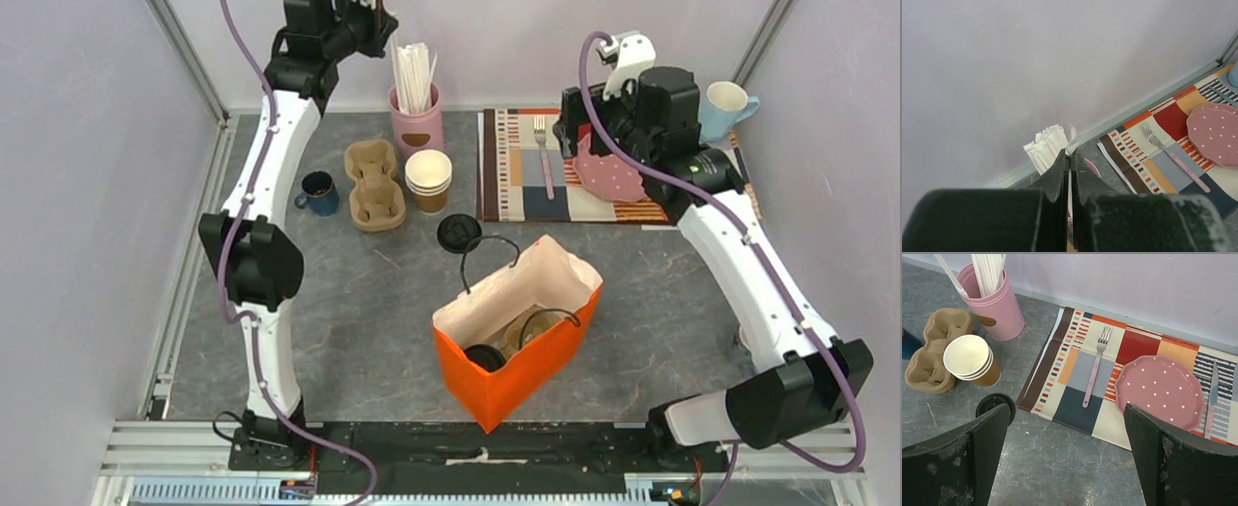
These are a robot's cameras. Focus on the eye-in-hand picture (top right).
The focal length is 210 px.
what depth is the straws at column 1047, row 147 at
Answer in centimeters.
About 31.8 centimeters.
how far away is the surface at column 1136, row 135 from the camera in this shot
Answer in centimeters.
About 55.0 centimeters.
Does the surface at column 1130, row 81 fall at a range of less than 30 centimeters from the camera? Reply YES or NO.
NO.
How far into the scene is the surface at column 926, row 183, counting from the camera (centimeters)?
About 37.0 centimeters.
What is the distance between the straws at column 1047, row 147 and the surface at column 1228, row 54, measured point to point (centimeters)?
About 74.4 centimeters.
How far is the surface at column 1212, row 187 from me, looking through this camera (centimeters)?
About 47.6 centimeters.
